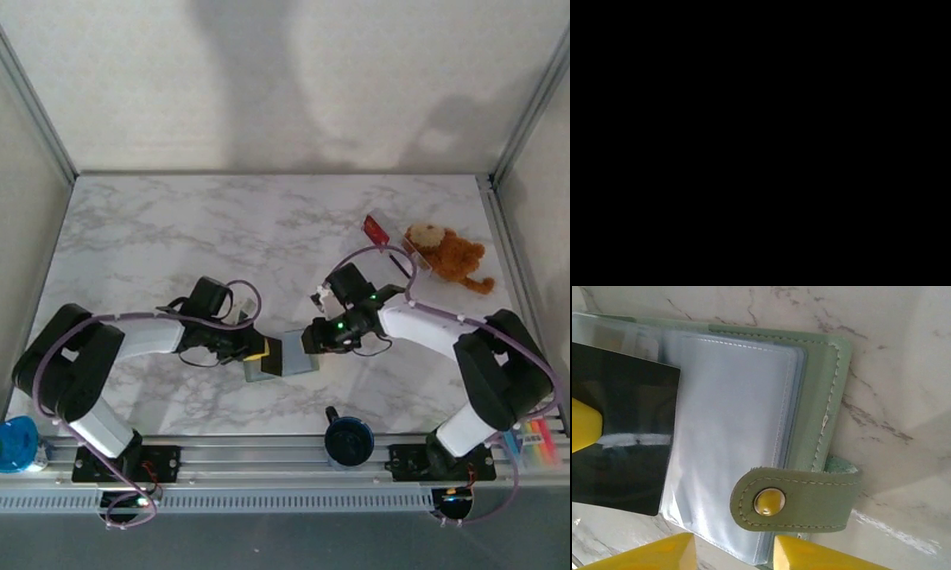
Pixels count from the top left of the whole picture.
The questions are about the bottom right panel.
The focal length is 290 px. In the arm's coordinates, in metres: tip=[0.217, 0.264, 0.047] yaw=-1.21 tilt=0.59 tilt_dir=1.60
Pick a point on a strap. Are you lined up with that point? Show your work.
Strap: pixel (799, 500)
Going straight down, the gripper lands at: (781, 503)
Offset right in the picture ≈ 0.015 m
Offset up in the picture ≈ 0.016 m
Picture right, in the arm's axes = (cos(yaw), sin(yaw)) = (cos(-1.21), sin(-1.21)) = (0.353, -0.936)
Picture up, in the arm's axes = (-sin(yaw), cos(yaw)) = (0.936, 0.353)
Move = offset right * picture right + offset up * picture up = 0.015 * (0.353, -0.936) + 0.016 * (0.936, 0.353) = (0.020, -0.008) m
Goal = tip + move = (0.217, 0.264) + (0.020, -0.008) = (0.237, 0.256) m
Distance to move = sqrt(0.020^2 + (-0.008)^2) = 0.022 m
Lined up (within 0.02 m)? 0.022 >= 0.02, so no
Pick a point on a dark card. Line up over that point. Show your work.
Dark card: pixel (635, 437)
Going straight down, the gripper lands at: (781, 503)
Offset right in the picture ≈ -0.069 m
Offset up in the picture ≈ 0.025 m
Picture right, in the arm's axes = (cos(yaw), sin(yaw)) = (cos(-1.21), sin(-1.21)) = (0.353, -0.936)
Picture up, in the arm's axes = (-sin(yaw), cos(yaw)) = (0.936, 0.353)
Move = offset right * picture right + offset up * picture up = -0.069 * (0.353, -0.936) + 0.025 * (0.936, 0.353) = (-0.001, 0.073) m
Goal = tip + move = (0.217, 0.264) + (-0.001, 0.073) = (0.216, 0.337) m
Distance to move = sqrt((-0.001)^2 + 0.073^2) = 0.073 m
Lined up before moving (within 0.02 m)? 0.073 >= 0.02, so no
